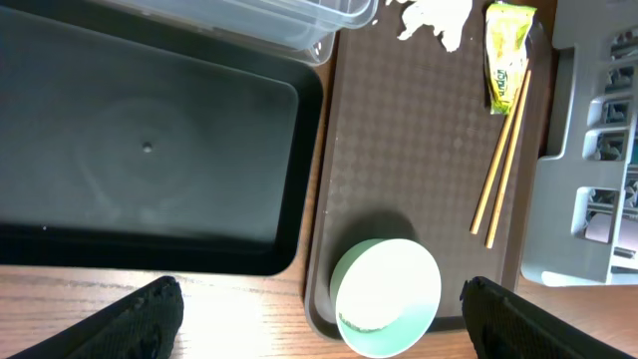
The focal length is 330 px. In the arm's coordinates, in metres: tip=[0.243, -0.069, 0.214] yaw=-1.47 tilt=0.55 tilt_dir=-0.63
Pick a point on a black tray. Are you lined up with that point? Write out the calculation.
Black tray: at (160, 119)
Where the gripper would land: (229, 203)
Offset right in the picture ≈ -0.056 m
Offset up in the picture ≈ 0.074 m
Picture right, in the arm's axes = (cos(yaw), sin(yaw)) = (cos(-1.47), sin(-1.47)) = (0.101, -0.995)
Picture up, in the arm's axes = (-sin(yaw), cos(yaw)) = (0.995, 0.101)
Move = offset right × picture right + offset up × picture up = -0.056 × (0.101, -0.995) + 0.074 × (0.995, 0.101) = (0.068, 0.063) m
Goal = tip + move = (0.243, -0.069) + (0.068, 0.063) = (0.311, -0.006) m
Length of the move = √(0.068² + 0.063²) = 0.093 m
Lined up (within 0.02 m)? 0.093 ≥ 0.02, so no
